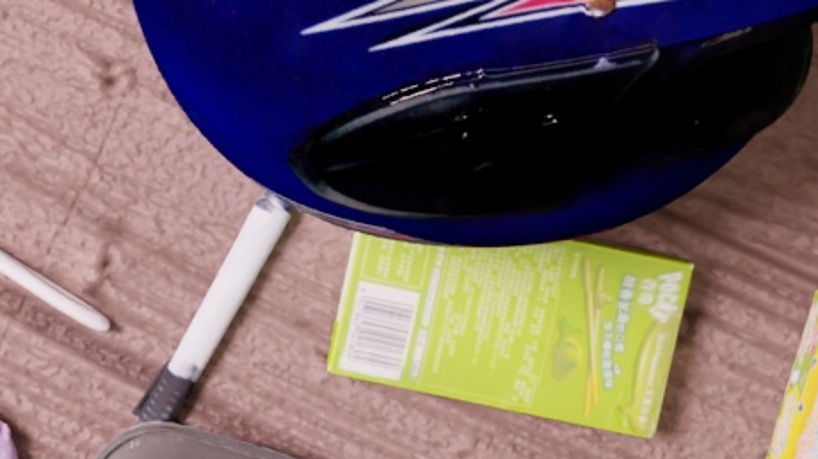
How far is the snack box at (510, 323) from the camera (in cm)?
76.6
